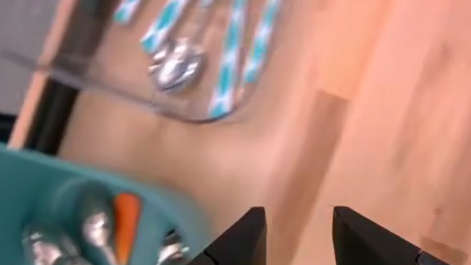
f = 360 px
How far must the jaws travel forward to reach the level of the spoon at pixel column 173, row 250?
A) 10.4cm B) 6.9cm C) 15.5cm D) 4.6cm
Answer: C
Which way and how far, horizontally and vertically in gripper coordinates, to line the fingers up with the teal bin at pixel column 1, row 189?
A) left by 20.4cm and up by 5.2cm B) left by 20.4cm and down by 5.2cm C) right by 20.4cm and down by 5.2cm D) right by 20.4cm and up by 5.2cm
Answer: B
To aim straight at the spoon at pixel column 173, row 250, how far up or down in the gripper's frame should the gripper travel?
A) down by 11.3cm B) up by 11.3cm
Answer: A
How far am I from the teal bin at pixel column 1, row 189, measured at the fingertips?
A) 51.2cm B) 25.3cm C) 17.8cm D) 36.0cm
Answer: B
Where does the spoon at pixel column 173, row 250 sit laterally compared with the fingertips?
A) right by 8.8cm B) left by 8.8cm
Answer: B
